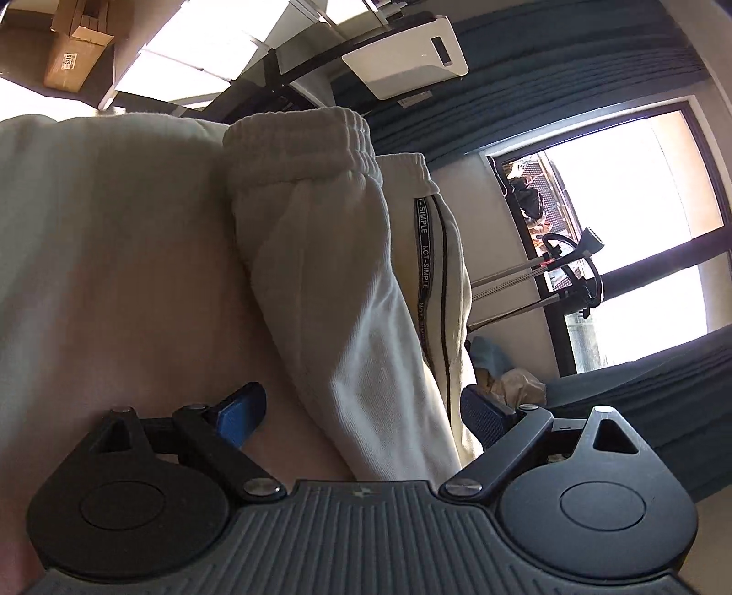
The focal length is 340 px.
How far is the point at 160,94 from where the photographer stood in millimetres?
717

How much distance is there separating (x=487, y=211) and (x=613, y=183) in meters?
0.789

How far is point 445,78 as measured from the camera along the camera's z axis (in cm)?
94.2

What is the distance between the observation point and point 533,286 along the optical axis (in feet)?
4.961

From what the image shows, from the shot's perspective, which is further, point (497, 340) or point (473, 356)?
point (497, 340)

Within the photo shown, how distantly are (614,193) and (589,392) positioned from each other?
104.3cm

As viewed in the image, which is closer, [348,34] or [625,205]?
[348,34]

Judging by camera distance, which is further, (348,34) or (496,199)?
(496,199)

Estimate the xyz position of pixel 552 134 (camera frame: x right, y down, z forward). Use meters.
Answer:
(0.967, -0.870, 1.387)

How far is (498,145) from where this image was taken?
1.421 m

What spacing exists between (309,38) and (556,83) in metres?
1.130

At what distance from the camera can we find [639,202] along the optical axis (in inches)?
52.06

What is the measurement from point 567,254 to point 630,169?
0.874 meters

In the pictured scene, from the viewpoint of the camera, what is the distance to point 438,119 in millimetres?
1408

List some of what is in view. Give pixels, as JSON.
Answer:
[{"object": "cardboard box", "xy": [76, 51]}, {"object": "folded sweatpants", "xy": [339, 284]}, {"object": "window", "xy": [641, 229]}]

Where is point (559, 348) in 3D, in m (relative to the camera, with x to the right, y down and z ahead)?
(1.001, 0.212, 1.531)

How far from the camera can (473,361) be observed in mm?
1352

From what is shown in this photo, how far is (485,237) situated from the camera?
4.968ft
